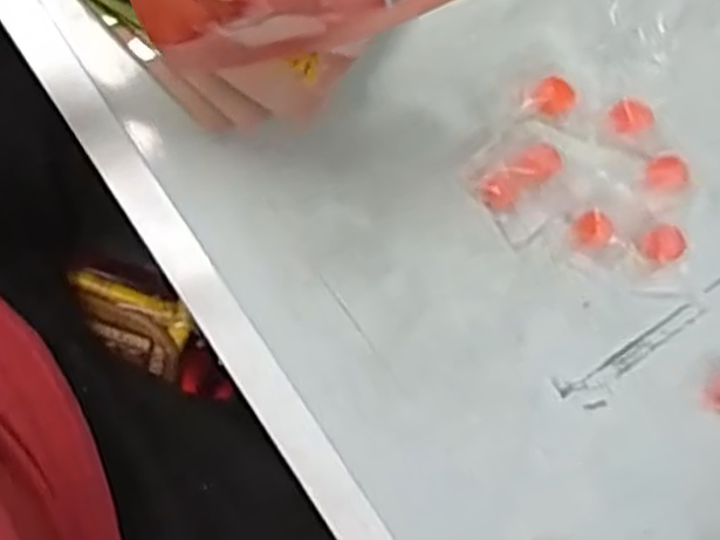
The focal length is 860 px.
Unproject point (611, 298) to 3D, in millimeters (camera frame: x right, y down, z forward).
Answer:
(134, 12, 502)

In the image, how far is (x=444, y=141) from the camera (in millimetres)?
489

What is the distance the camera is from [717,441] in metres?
0.507

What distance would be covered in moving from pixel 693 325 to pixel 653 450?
0.071 m

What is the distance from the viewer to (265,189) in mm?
468

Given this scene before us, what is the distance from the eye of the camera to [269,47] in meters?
0.364

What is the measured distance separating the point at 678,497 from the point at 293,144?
280 millimetres

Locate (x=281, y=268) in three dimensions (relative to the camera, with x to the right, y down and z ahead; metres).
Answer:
(-0.045, -0.002, 0.470)

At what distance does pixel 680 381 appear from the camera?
50.5cm

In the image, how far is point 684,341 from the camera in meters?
0.507

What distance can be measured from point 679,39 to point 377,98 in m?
0.183

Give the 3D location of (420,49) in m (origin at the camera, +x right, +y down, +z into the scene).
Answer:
(0.033, -0.127, 0.490)

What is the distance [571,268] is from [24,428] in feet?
1.002

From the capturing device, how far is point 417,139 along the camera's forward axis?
1.595 ft

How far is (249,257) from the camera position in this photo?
0.468m

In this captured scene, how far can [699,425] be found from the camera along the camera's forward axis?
0.506 m
